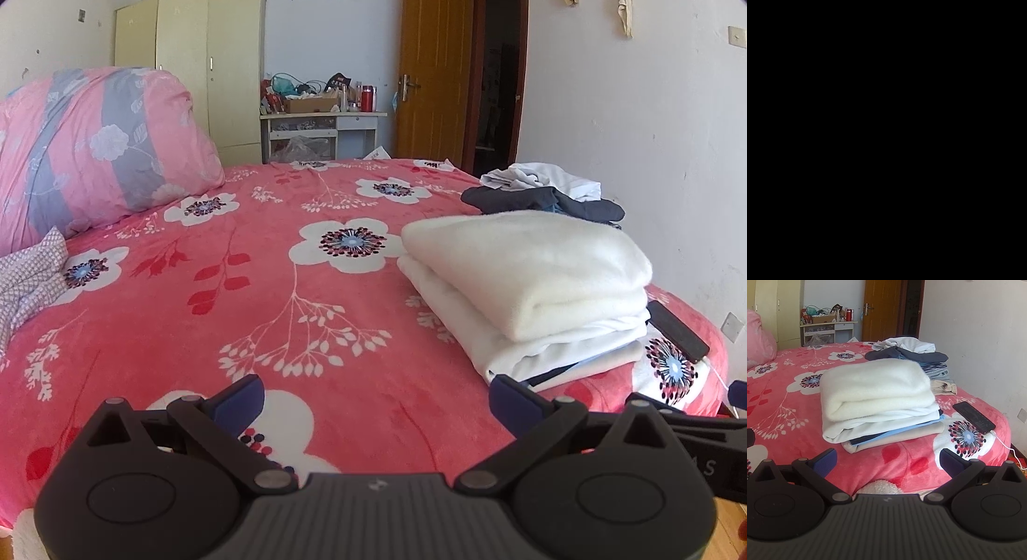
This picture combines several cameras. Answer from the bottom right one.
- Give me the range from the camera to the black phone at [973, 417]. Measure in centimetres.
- The camera is 49.4 centimetres from the black phone at [973, 417].
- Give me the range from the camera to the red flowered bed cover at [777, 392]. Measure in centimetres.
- The camera is 56.7 centimetres from the red flowered bed cover at [777, 392].
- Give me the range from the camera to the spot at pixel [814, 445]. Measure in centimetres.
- The camera is 35.2 centimetres from the spot at pixel [814, 445].
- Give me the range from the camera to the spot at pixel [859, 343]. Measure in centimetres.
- The camera is 137.6 centimetres from the spot at pixel [859, 343].
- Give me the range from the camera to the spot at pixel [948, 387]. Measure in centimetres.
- The camera is 58.4 centimetres from the spot at pixel [948, 387].
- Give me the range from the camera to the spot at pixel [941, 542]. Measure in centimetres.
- The camera is 3.6 centimetres from the spot at pixel [941, 542].
